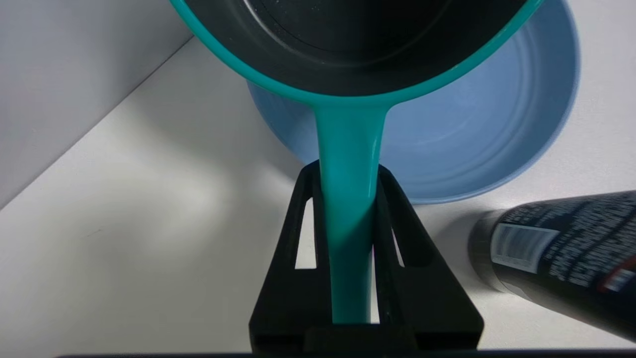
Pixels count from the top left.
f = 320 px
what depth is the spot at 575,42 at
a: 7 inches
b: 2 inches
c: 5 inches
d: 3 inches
a
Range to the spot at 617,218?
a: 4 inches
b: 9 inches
a
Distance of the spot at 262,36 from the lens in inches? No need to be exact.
5 inches.
